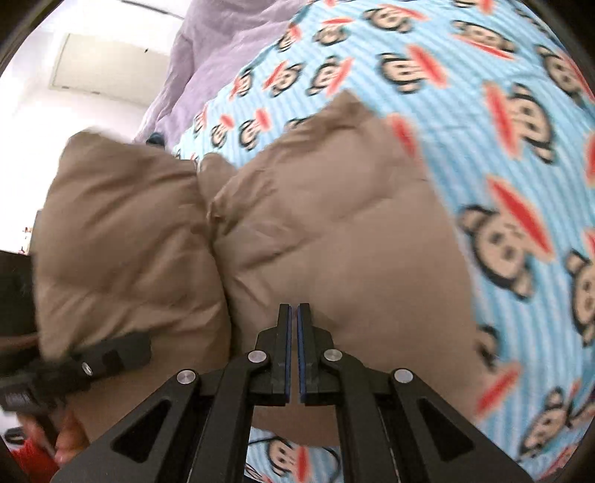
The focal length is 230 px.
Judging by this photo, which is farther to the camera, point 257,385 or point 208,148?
point 208,148

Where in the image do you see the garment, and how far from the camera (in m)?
[334,253], 0.152 m

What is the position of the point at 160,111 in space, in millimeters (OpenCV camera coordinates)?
(-517, -557, 653)

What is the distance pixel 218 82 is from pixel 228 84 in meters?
0.076

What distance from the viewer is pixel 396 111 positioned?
153 mm

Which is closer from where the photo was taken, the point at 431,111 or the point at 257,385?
the point at 257,385

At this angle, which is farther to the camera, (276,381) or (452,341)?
(452,341)

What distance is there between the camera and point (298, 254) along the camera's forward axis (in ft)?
0.541

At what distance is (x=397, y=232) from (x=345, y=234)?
0.118ft

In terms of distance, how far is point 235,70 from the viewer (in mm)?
377

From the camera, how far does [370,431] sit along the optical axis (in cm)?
4.2

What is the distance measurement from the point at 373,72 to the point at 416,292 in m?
0.217

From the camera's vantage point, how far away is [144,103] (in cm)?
192.4

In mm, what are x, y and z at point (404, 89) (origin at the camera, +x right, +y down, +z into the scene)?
(103, -149, 147)

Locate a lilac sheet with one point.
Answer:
(215,55)

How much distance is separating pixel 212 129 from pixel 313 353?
1.440ft

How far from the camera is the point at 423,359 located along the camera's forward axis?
0.111m

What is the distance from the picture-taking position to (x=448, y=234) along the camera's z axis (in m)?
0.121

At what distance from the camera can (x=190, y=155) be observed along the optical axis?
0.426 meters
